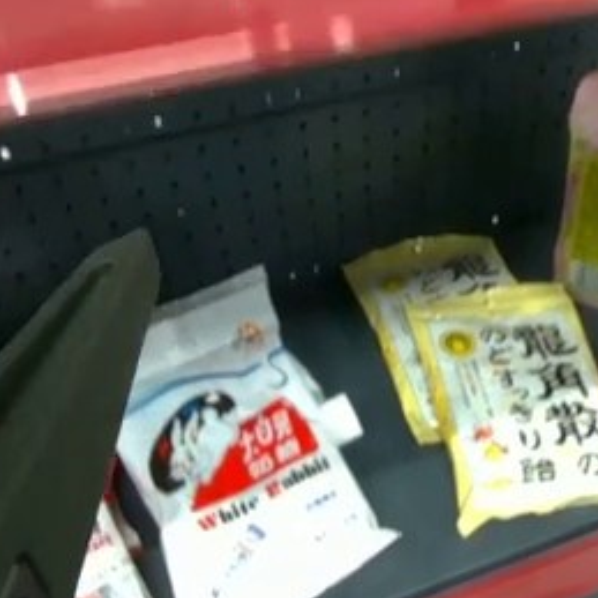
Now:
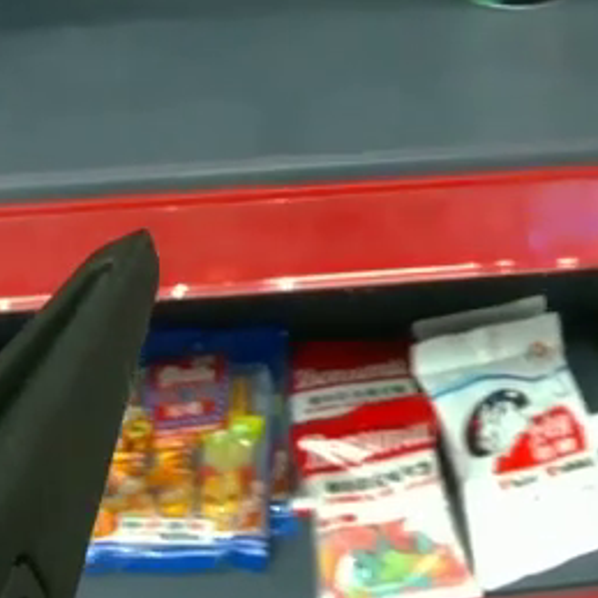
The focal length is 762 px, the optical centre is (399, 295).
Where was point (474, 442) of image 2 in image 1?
[164, 473]
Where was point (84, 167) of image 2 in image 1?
out of view
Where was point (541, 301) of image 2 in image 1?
[259, 272]
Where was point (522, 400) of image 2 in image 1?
[227, 404]
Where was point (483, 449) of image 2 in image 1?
[175, 480]
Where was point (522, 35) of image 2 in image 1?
out of view
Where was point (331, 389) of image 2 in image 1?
out of view
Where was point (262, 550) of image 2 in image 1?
out of view
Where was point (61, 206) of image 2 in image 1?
out of view
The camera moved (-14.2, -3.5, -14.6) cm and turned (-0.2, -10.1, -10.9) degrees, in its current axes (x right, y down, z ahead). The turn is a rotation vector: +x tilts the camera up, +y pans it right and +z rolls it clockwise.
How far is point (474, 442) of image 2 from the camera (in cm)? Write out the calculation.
Match in image 1: (164, 473)
Lens distortion: small
Without the rotation = (164, 473) rotated by (0.2, 10.1, 10.9) degrees = (277, 430)
Shift in x = 277 - 474 = -197 px
Pixels from centre = 277 - 399 = -122 px
Depth = (focal length * move right - pixels from centre * move ahead) / shift = (762 * (-14.2) - (-122) * (-14.6)) / (-197) = (-10820.4 - 1781.2) / (-197) = -12601.6 / (-197) = 64.0 cm
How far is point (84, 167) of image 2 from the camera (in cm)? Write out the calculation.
Match in image 1: out of view, so can't triangulate
Estimated depth ≈ 28.7 cm
